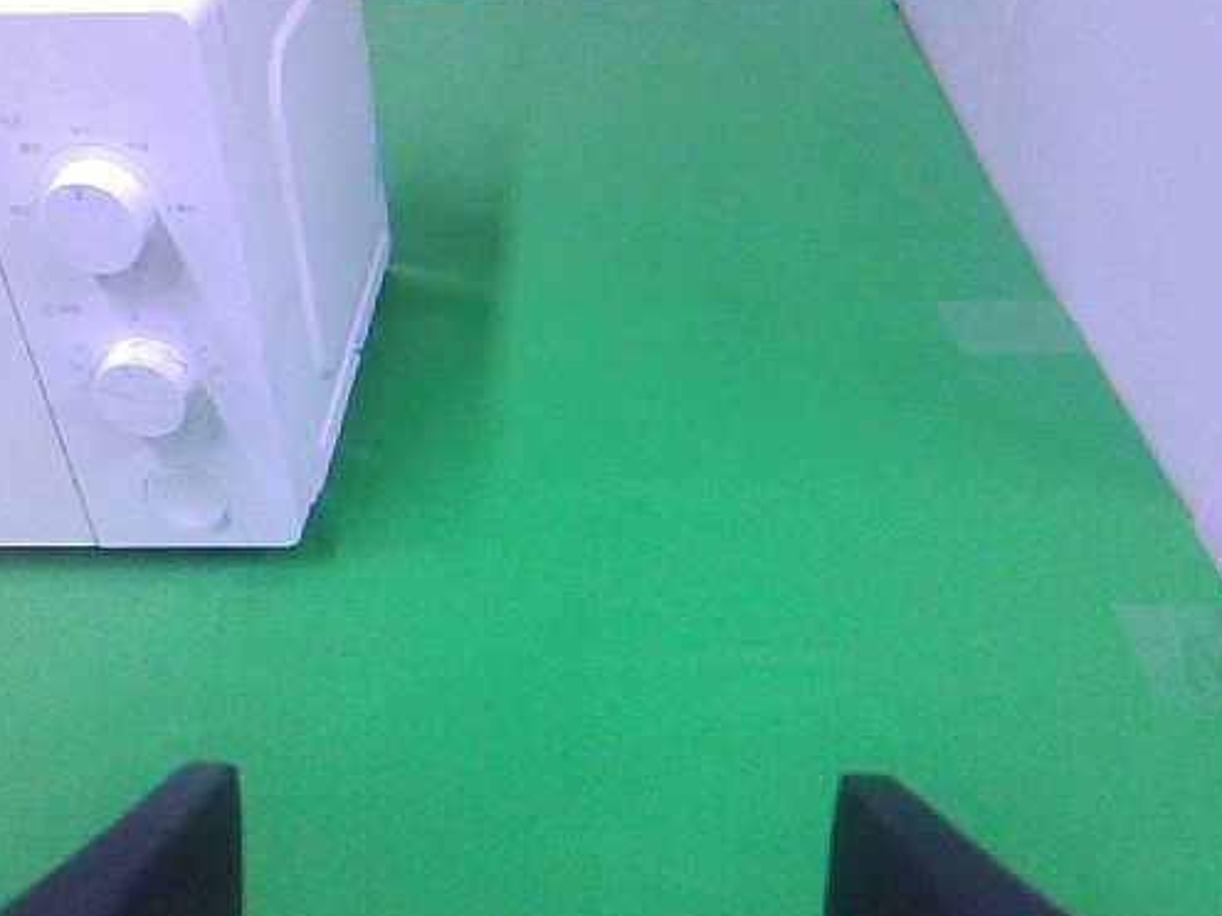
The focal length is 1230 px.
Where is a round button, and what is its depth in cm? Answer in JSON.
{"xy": [95, 206], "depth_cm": 43.4}
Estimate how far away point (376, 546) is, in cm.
57.1
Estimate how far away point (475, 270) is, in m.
0.760
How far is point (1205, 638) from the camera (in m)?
0.508
